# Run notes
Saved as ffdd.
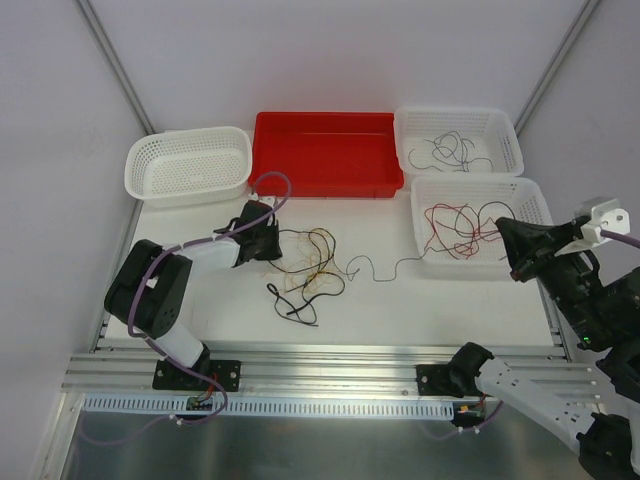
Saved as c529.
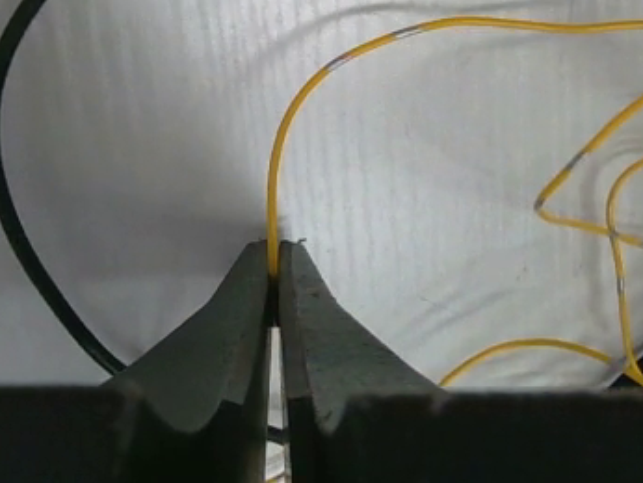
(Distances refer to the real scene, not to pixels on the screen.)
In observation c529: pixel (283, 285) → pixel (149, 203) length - 40 mm
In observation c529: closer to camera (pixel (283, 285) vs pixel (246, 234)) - pixel (283, 285)
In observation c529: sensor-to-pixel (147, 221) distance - 144 mm
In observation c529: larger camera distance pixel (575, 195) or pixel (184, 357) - pixel (575, 195)
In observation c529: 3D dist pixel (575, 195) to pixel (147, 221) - 99 mm
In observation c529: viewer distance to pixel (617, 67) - 166 mm
